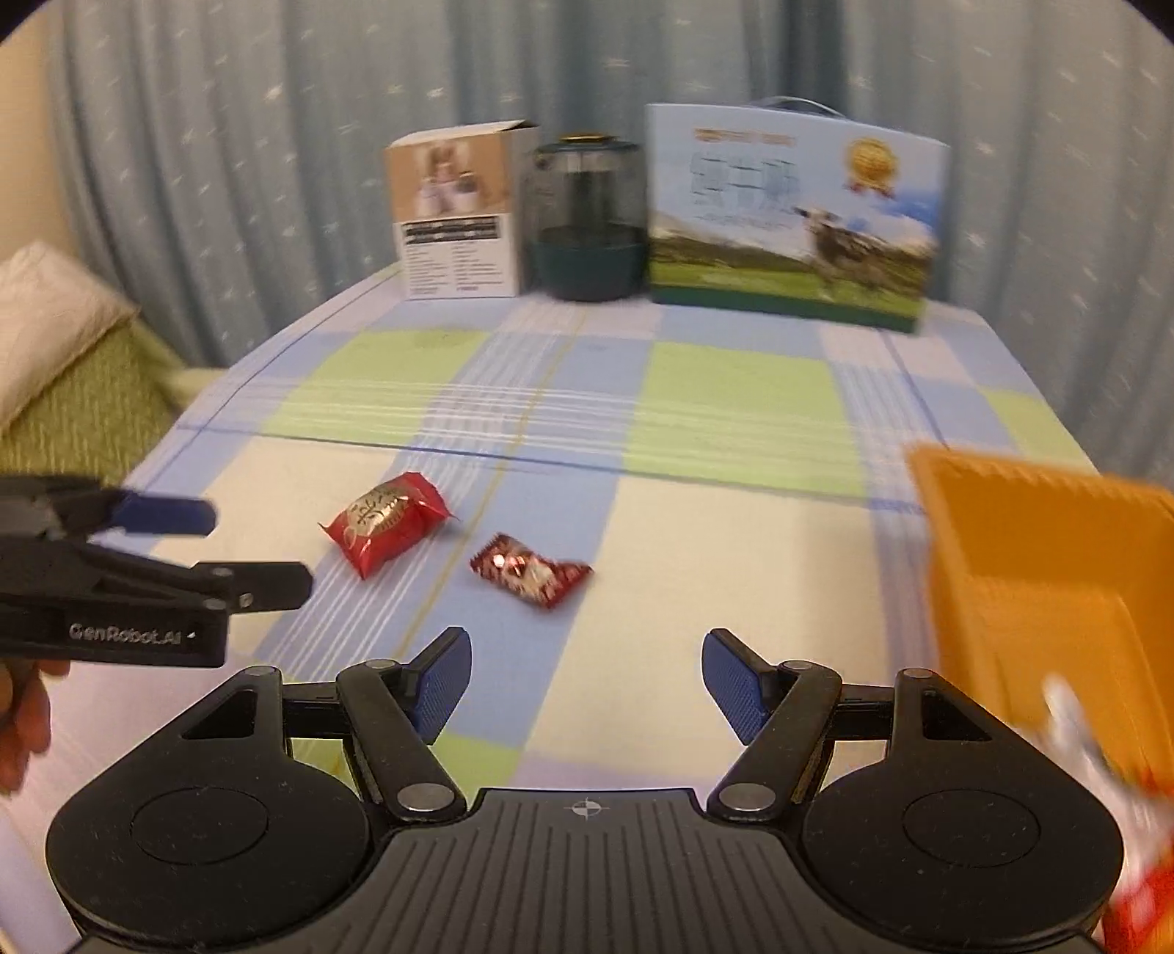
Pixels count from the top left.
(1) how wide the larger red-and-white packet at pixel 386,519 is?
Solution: 37 mm
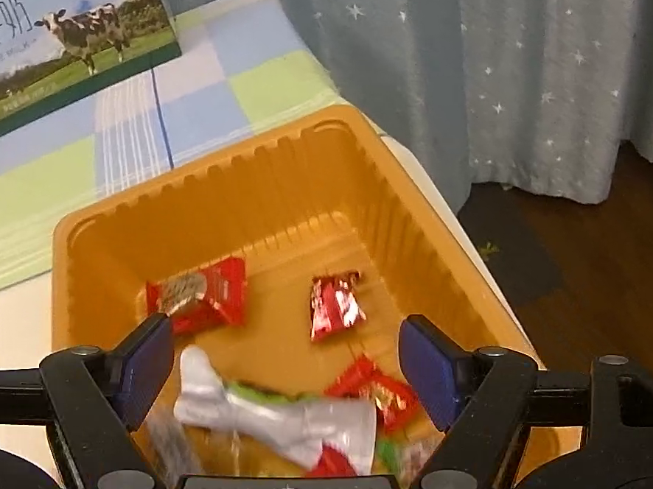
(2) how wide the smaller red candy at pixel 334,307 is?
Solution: 27 mm
